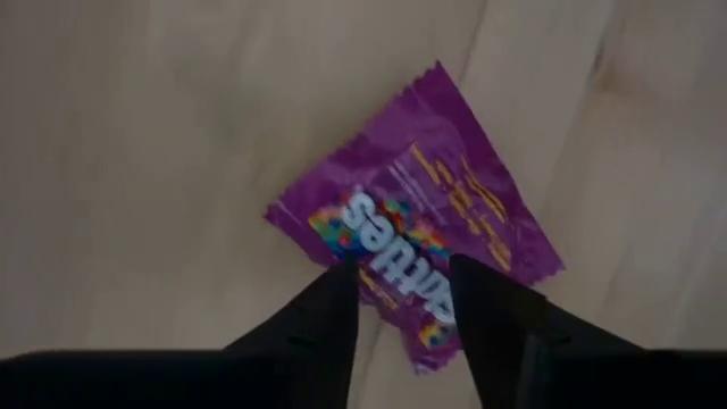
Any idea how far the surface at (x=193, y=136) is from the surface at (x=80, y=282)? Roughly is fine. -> 5 centimeters.
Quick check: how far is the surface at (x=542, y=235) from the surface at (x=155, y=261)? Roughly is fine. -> 12 centimeters.
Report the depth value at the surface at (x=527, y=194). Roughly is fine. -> 13 centimeters.
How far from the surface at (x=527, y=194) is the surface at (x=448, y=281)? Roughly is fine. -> 5 centimeters.
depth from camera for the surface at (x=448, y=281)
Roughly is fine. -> 12 centimeters.
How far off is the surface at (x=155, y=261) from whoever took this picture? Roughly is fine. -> 11 centimeters.
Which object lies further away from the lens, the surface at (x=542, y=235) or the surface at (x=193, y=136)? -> The surface at (x=542, y=235).
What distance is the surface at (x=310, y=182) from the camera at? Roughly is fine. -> 11 centimeters.
